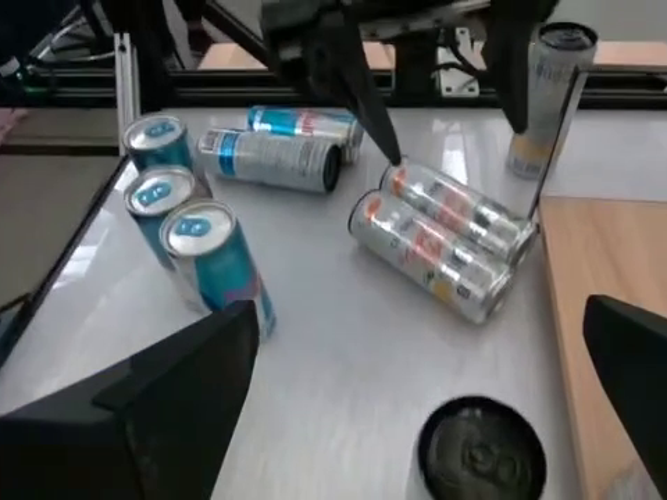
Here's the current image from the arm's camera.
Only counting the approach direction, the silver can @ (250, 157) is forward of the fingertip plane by 39.4 cm.
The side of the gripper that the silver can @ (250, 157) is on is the left.
